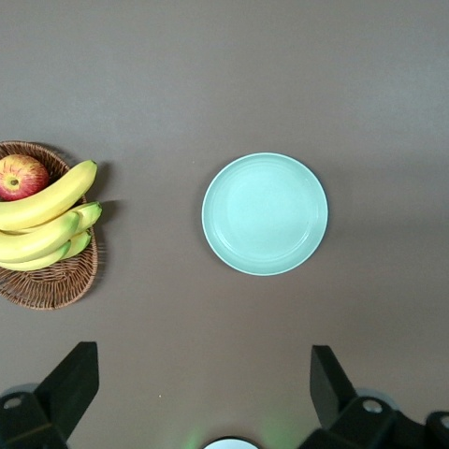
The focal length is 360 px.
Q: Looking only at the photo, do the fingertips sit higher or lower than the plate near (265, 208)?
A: lower
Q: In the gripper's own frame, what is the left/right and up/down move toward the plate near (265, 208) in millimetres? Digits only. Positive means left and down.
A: [-71, -58]
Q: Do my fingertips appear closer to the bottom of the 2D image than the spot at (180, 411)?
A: no
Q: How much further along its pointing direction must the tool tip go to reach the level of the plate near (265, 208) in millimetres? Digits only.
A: 436
